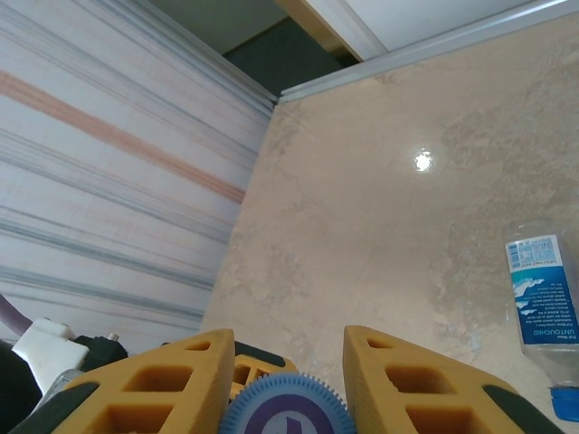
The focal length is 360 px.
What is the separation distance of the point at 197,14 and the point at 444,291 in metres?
3.439

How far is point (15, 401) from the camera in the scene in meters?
0.180

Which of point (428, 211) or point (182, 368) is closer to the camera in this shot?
point (182, 368)

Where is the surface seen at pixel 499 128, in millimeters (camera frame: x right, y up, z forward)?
(259, 105, 431)

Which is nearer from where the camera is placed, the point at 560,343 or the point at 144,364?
the point at 144,364

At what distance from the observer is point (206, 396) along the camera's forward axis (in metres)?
0.060

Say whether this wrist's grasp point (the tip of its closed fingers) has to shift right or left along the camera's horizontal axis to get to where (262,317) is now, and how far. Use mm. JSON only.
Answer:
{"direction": "left", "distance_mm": 44}

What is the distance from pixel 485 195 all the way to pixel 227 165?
58.9cm

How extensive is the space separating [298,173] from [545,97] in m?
0.404

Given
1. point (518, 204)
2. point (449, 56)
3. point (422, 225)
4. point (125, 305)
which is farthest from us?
point (125, 305)

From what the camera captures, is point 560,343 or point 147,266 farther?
point 147,266

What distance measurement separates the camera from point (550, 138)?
38.6 centimetres

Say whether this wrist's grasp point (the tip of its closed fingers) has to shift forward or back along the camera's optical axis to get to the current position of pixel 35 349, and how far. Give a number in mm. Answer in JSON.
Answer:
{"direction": "forward", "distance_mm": 59}

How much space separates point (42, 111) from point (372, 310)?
0.643 m

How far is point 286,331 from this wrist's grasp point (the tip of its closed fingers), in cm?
50.1

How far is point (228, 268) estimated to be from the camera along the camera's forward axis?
758mm

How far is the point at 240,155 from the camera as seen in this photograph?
878 millimetres

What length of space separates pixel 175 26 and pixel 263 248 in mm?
491

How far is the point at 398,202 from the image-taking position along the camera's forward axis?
19.76 inches

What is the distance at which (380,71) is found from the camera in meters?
0.626

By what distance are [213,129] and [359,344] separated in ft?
2.641

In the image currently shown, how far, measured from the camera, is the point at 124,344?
725 millimetres

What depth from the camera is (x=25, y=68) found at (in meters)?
0.603

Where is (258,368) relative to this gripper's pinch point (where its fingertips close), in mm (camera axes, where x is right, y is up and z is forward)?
(-17, -53, 107)

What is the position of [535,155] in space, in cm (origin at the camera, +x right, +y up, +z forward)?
(27.4, 6.5, 39.1)

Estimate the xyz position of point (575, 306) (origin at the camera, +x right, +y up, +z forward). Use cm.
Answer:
(22.9, -7.2, 28.0)

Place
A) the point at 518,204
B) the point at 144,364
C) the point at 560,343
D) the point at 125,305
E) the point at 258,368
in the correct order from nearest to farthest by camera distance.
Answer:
the point at 144,364
the point at 258,368
the point at 560,343
the point at 518,204
the point at 125,305
